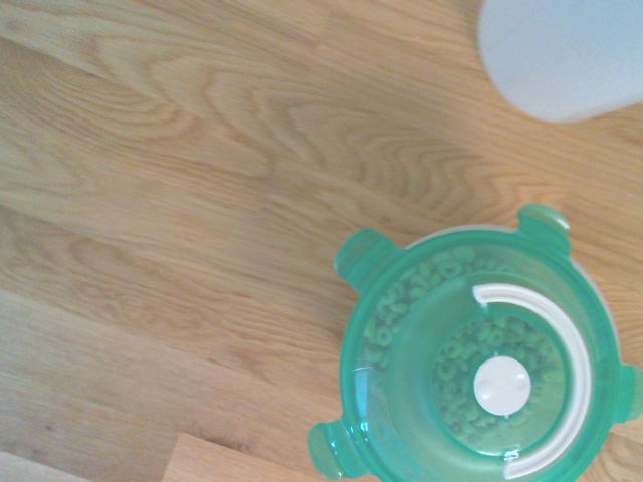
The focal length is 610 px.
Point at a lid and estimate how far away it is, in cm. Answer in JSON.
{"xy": [481, 372], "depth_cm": 30.3}
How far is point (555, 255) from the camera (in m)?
0.327
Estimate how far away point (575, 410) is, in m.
0.313
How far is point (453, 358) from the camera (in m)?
0.303
